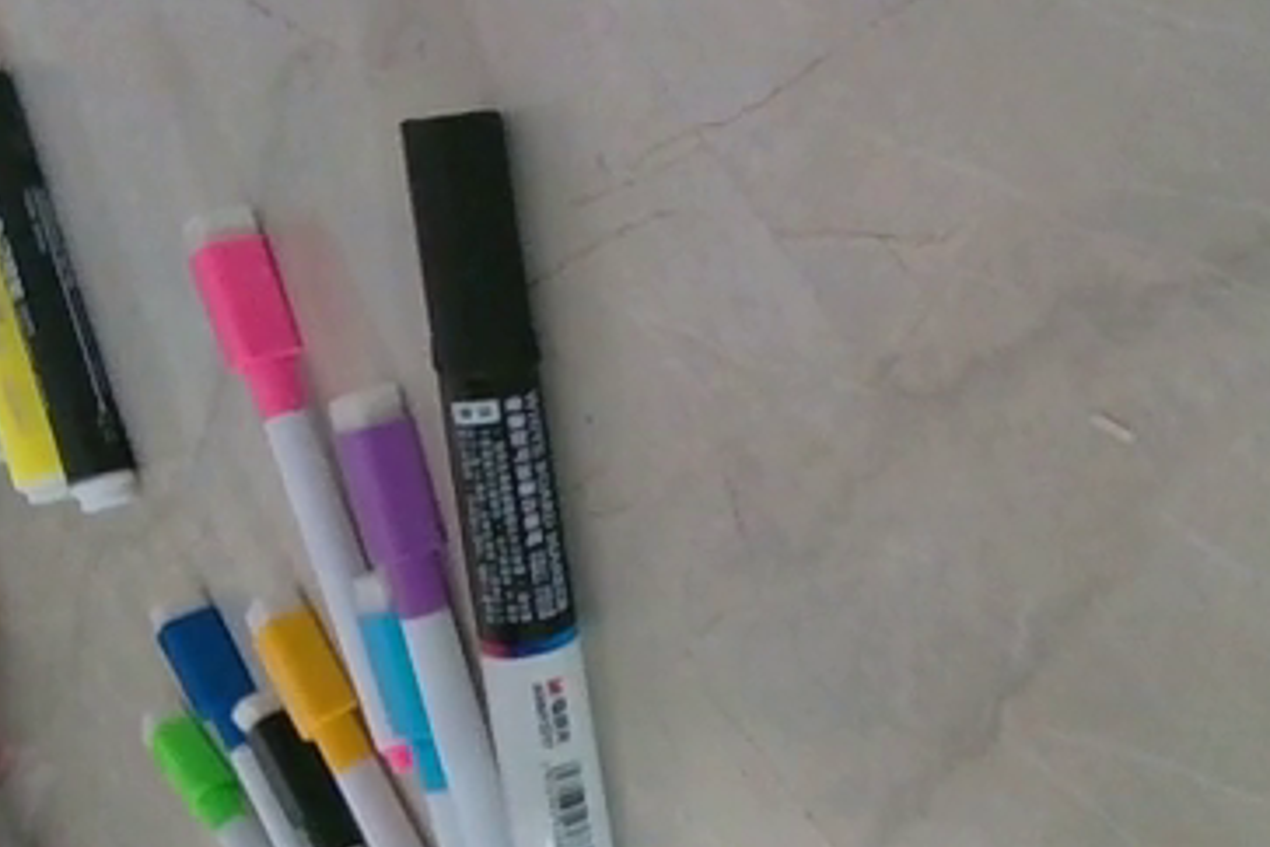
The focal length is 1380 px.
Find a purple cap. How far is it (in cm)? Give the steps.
Location: (383, 456)
Endpoints: (364, 393), (423, 613)
Size in the image = √((423 − 364)² + (613 − 393)²) = 228 px
Actual size ≈ 4.0 cm
Depth = focal length × actual size ÷ size in the image = 1380 × 4.0 ÷ 228 = 24.2 cm
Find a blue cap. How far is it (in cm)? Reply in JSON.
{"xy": [194, 638], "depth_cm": 32.4}
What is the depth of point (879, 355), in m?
0.164
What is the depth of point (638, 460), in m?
0.201
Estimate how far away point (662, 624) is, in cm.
20.7
